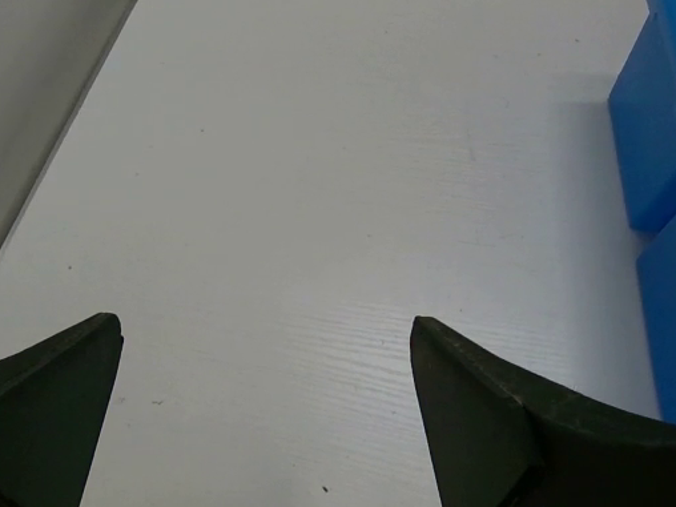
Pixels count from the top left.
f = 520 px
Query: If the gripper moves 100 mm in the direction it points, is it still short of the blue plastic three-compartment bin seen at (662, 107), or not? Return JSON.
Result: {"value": true}
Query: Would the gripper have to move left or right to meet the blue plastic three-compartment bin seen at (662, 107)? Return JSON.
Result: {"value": "right"}
